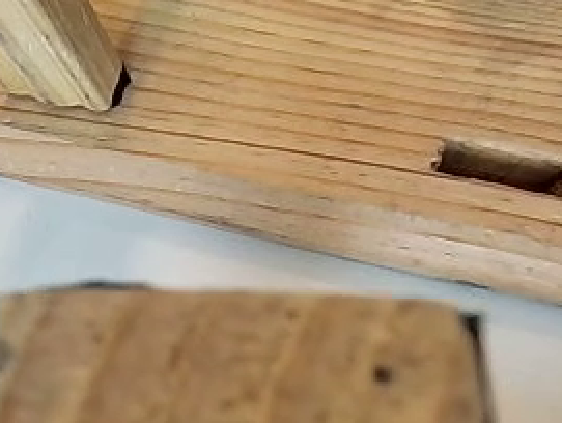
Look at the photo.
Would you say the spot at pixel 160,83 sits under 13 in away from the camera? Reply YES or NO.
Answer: YES
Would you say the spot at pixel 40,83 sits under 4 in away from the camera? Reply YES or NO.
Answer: NO
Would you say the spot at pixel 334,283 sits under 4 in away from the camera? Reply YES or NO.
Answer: NO
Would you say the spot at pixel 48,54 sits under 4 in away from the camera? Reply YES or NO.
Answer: NO
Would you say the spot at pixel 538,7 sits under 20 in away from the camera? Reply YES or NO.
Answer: YES
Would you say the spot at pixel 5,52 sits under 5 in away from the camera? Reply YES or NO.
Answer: NO
